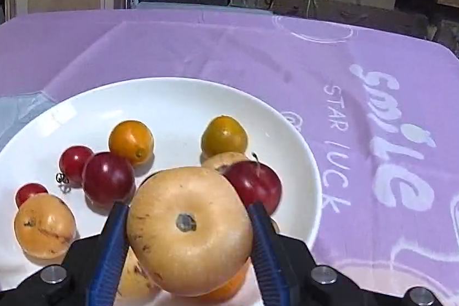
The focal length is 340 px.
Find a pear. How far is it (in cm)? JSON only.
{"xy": [189, 230], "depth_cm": 10.5}
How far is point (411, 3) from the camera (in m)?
1.015
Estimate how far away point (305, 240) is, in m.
0.189
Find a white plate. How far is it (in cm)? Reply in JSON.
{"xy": [169, 100], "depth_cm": 33.4}
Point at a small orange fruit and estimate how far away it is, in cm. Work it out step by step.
Pixel: (131, 142)
Opposite edges: (113, 129), (152, 153)
Apparent size = sqrt((152 - 113)^2 + (153 - 129)^2) = 46 px
Actual size: about 3.7 cm
Distance from the camera = focal length * actual size / apparent size = 340 * 3.7 / 46 = 27.3 cm
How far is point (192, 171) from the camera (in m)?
0.118
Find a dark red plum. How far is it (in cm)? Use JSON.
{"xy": [108, 178], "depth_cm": 23.5}
